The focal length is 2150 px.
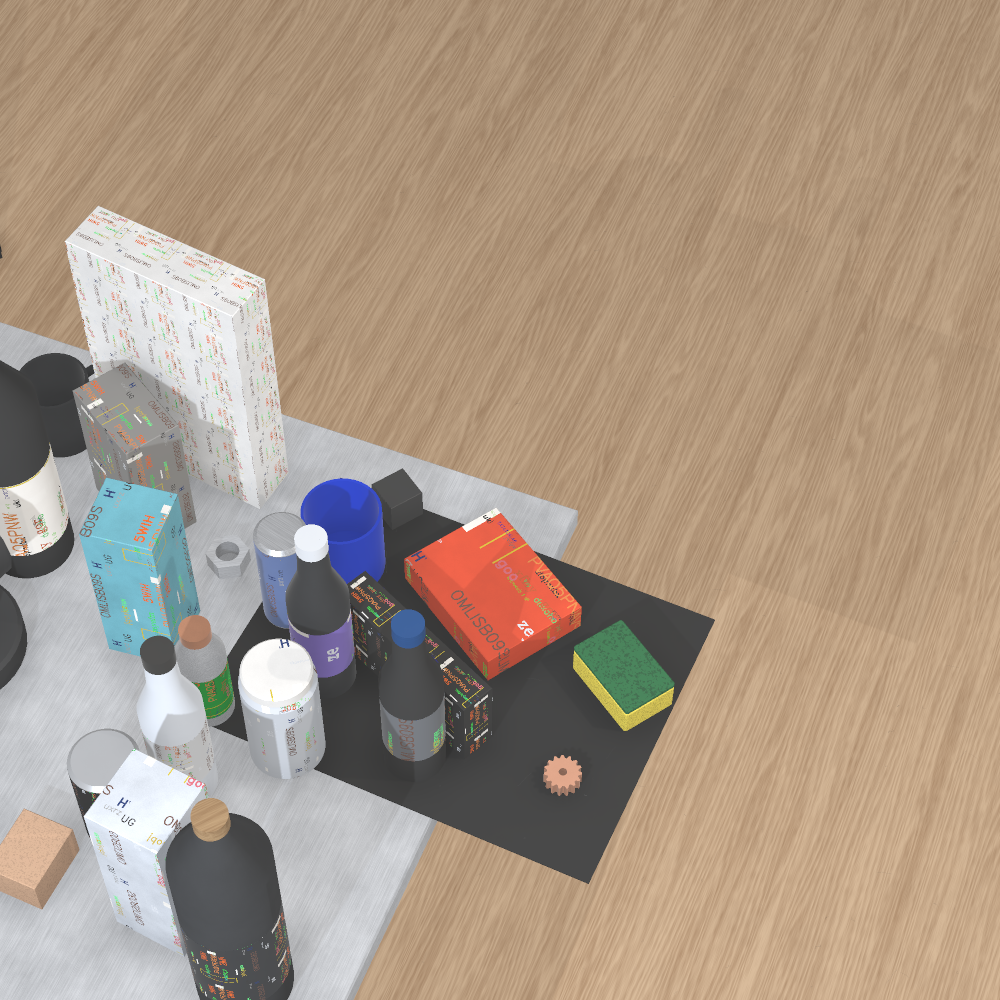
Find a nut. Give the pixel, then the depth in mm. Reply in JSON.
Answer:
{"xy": [225, 548], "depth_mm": 2203}

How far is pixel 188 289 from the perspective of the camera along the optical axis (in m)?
2.02

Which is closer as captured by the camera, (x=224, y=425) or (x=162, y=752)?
(x=162, y=752)

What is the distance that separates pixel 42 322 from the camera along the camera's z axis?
3.26m

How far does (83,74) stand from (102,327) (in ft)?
5.15

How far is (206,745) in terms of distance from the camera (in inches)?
78.02

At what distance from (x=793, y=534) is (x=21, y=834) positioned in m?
1.38

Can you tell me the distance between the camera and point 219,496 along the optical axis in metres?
2.25

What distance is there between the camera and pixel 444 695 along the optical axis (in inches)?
79.12

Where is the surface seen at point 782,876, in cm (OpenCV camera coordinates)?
(35.7, 47.6, 271.5)

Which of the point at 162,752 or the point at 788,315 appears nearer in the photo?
the point at 162,752

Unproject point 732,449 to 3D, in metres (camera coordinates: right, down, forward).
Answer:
(0.338, -0.073, 3.119)

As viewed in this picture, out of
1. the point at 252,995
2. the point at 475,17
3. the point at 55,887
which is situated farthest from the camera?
the point at 475,17

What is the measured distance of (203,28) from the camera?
3648 mm

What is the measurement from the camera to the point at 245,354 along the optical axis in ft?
6.75

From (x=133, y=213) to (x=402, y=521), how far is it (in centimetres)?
134.5

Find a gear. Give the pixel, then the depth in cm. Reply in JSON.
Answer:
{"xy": [562, 775], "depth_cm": 205.8}

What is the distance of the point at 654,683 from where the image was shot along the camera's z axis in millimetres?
2074

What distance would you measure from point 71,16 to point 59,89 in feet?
0.59
